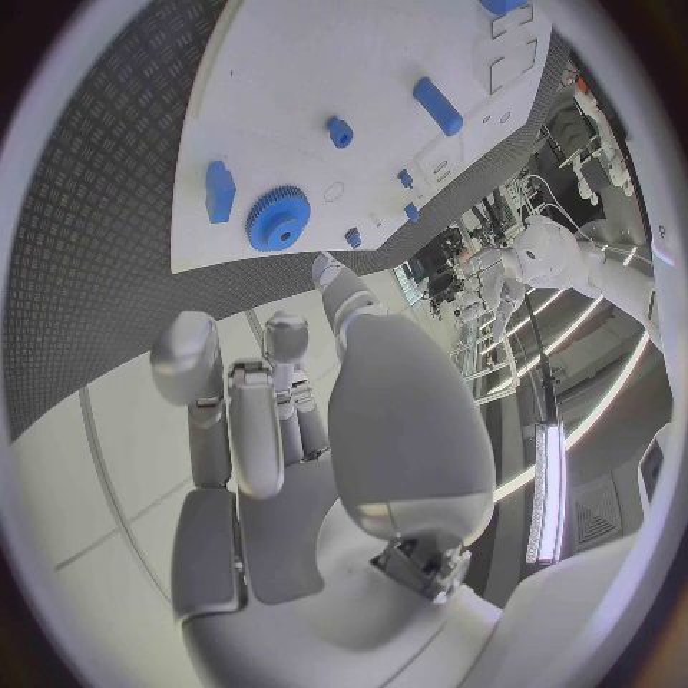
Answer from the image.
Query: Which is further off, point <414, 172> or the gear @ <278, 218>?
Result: Point <414, 172>
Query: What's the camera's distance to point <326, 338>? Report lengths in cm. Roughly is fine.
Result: About 124 centimeters
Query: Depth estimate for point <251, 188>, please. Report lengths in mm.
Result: About 118 millimeters
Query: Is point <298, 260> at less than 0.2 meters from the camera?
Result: No
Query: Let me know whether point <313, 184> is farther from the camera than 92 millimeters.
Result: Yes
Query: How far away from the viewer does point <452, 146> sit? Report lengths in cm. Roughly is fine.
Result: About 18 centimeters
